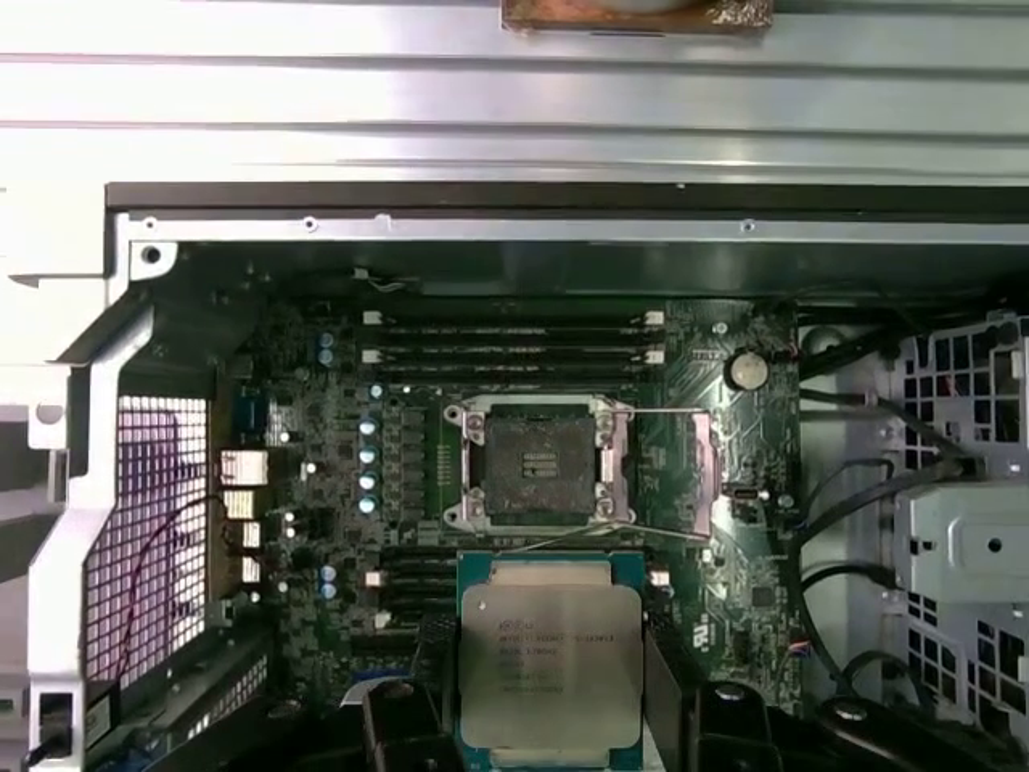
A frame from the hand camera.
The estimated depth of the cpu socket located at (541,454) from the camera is 344 millimeters.
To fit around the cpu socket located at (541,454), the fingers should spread 85 millimeters.
